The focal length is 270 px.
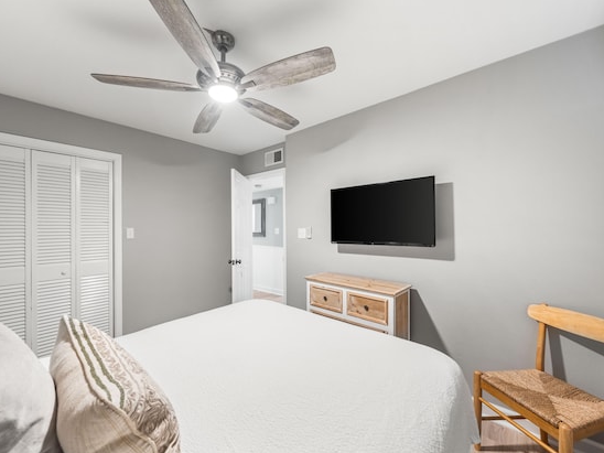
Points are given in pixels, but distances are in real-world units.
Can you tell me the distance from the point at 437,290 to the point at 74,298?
11.1 ft

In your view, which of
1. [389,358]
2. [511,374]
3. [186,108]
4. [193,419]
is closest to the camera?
[193,419]

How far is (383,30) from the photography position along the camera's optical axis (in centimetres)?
159

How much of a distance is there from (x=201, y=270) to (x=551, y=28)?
3.87 meters

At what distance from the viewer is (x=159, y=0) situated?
978mm

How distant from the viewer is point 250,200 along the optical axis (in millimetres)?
3696

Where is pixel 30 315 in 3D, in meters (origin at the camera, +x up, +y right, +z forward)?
(-0.81, -2.48, 2.30)

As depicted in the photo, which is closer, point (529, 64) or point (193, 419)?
point (193, 419)

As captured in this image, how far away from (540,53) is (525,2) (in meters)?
0.51

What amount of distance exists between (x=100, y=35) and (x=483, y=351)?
3276 millimetres

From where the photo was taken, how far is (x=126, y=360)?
2.77 feet

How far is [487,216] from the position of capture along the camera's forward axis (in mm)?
1989

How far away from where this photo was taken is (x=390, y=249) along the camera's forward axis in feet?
8.07

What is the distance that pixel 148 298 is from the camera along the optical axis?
307 cm

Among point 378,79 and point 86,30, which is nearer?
point 86,30

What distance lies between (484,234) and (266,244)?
13.9 ft

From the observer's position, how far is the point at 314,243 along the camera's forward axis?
3009 millimetres

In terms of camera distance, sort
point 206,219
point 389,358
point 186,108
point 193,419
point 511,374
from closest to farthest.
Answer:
1. point 193,419
2. point 389,358
3. point 511,374
4. point 186,108
5. point 206,219

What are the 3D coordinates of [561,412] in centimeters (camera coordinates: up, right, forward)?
(-91, 126, 139)

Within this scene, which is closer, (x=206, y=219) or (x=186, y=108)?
(x=186, y=108)

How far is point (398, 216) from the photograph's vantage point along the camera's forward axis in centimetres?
233

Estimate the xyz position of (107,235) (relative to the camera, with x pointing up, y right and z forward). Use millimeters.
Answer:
(-95, -2129, 2799)

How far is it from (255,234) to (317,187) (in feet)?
10.4
